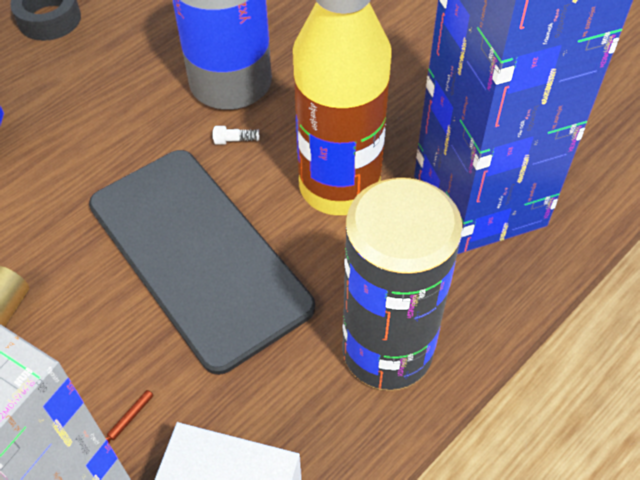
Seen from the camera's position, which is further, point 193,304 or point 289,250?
point 289,250

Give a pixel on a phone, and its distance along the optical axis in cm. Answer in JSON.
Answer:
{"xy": [202, 261], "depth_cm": 51.0}

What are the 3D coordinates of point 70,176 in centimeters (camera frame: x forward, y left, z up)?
(56.0, 17.1, 4.3)

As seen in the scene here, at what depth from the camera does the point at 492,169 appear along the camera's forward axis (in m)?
0.456

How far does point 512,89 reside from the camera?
1.327ft

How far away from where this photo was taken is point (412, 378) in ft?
1.503

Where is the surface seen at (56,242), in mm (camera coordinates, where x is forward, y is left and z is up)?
(529, 170, -2)

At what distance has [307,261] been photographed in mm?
519

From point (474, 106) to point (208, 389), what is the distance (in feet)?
0.712

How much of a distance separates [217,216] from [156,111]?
0.114 m

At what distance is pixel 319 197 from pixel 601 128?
0.213 meters

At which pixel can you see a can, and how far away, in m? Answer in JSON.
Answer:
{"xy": [397, 279], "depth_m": 0.366}

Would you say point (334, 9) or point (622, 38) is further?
point (622, 38)

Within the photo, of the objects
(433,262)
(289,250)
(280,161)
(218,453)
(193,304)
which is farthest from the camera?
(280,161)

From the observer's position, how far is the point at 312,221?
53.7cm

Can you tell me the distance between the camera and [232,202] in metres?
0.537

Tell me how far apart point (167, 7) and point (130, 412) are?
0.348 meters

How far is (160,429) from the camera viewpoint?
1.498 ft

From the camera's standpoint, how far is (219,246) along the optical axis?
51.6 centimetres
